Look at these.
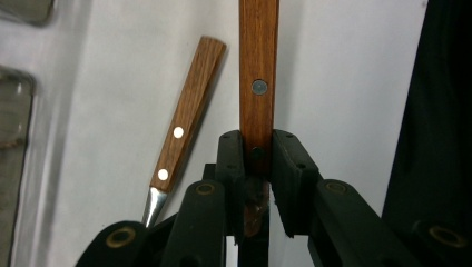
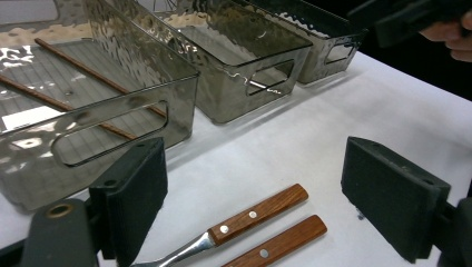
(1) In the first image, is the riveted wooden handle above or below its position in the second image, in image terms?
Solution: above
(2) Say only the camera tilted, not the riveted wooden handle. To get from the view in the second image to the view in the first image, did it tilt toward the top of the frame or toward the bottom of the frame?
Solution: toward the bottom of the frame
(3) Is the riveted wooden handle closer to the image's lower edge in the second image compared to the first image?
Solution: yes
